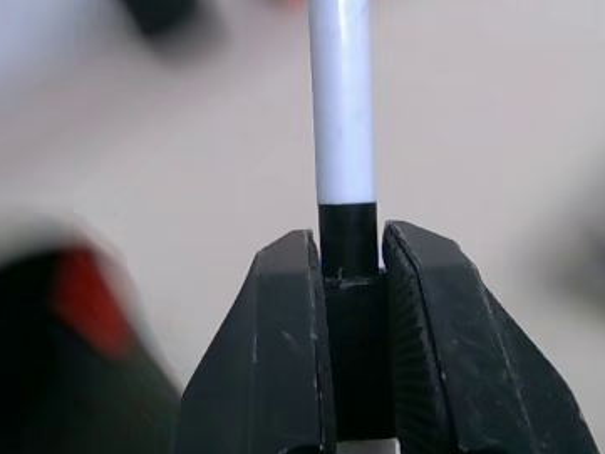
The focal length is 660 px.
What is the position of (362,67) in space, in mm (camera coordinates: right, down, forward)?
(9, -24, 97)

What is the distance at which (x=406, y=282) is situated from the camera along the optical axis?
80 millimetres

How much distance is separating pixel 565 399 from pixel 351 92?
0.167 feet

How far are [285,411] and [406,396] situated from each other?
2.0 cm

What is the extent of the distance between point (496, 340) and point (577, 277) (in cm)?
19.1

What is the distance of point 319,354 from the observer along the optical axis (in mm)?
69

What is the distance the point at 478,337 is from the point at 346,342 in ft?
0.08

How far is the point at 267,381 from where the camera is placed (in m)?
0.07

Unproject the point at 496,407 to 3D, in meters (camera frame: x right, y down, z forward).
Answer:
(0.018, 0.017, 0.064)

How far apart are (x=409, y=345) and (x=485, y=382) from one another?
0.01 m

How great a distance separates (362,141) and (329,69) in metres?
0.01

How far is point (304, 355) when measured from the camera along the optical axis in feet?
0.22

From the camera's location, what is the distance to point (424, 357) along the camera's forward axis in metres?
0.07

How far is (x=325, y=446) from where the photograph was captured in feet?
0.20

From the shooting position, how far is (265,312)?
7.5 cm

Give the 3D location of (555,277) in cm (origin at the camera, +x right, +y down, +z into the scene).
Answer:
(9.3, 1.8, 24.7)

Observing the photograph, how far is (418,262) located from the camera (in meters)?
0.08

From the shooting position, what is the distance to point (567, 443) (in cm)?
6.2
